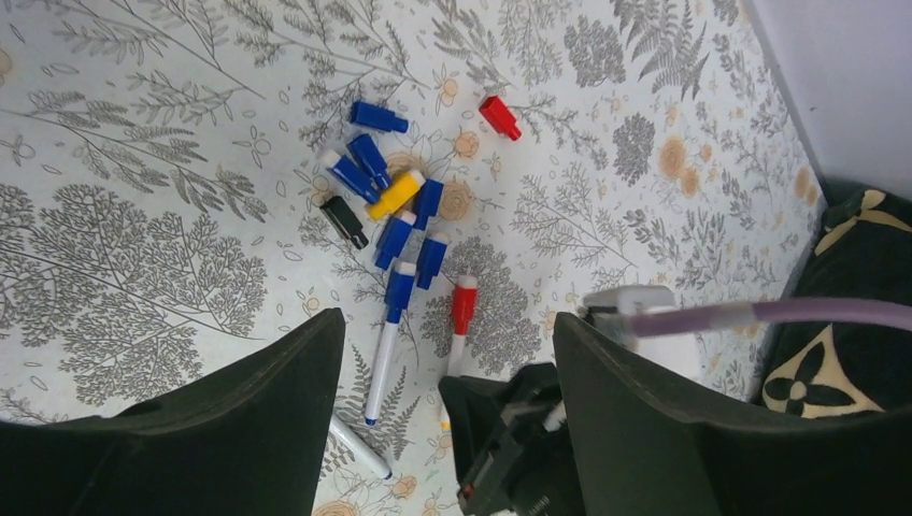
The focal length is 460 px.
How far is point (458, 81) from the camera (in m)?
0.306
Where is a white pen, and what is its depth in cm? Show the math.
Location: (397, 296)
Opposite edges: (365, 420), (406, 262)
Apparent size = √((406 − 365)² + (420 − 262)²) = 163 px
Physical size ≈ 10.9 cm
Depth = focal length × physical size ÷ apparent size = 460 × 10.9 ÷ 163 = 30.8 cm
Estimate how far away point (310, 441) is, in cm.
11.3
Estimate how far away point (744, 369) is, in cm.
60.7
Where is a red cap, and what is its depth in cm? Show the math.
Location: (467, 284)
Opposite edges: (459, 334), (467, 276)
Apparent size = √((467 − 459)² + (334 − 276)²) = 59 px
Physical size ≈ 4.3 cm
Depth = focal length × physical size ÷ apparent size = 460 × 4.3 ÷ 59 = 33.5 cm
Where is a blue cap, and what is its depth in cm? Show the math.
Location: (435, 244)
Opposite edges: (421, 287), (438, 233)
Apparent size = √((438 − 421)² + (287 − 233)²) = 57 px
Physical size ≈ 3.8 cm
Depth = focal length × physical size ÷ apparent size = 460 × 3.8 ÷ 57 = 30.7 cm
